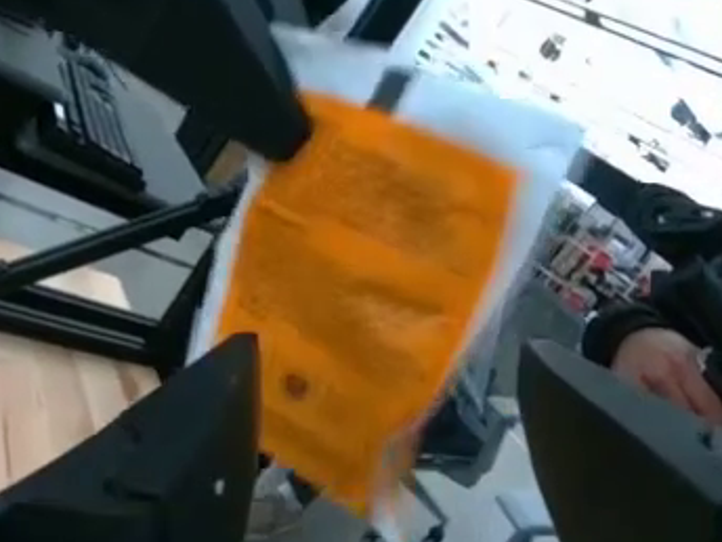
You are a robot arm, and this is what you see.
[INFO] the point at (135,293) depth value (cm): 84
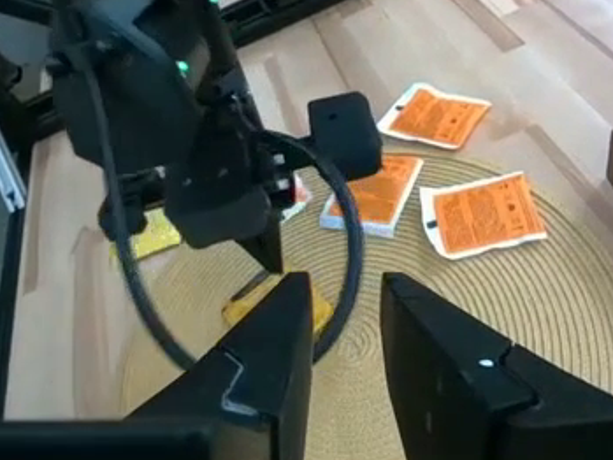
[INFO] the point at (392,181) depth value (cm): 47
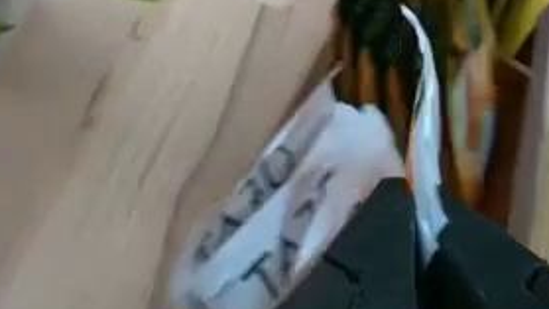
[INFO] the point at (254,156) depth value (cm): 22
